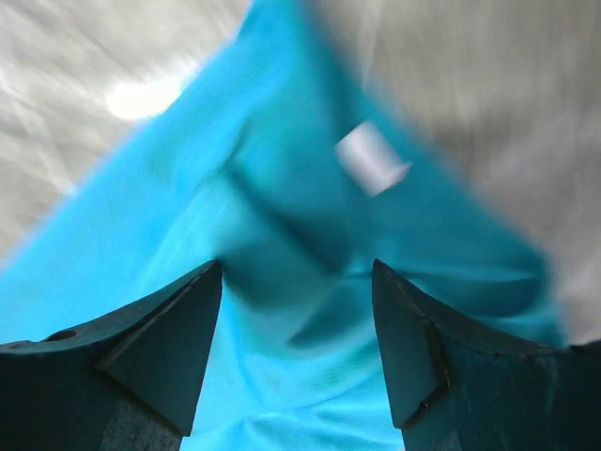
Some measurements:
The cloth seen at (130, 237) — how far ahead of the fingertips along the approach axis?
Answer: 24 millimeters
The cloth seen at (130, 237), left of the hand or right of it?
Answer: Left
